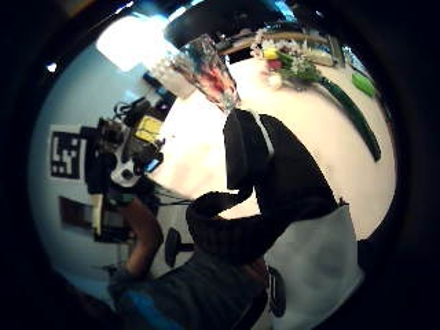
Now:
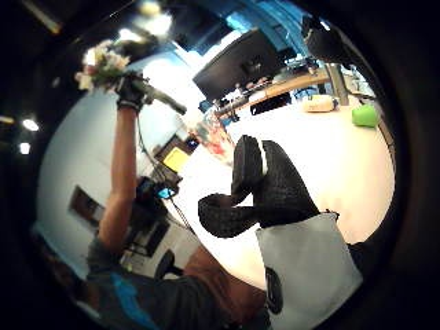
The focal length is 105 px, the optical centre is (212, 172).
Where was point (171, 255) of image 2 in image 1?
[175, 233]
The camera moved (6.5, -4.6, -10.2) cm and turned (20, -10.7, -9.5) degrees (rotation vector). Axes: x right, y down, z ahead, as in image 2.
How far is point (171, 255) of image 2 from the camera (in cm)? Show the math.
In image 1: (175, 233)
Lens distortion: too large to triangulate
Depth by eye ≈ 44.9 cm
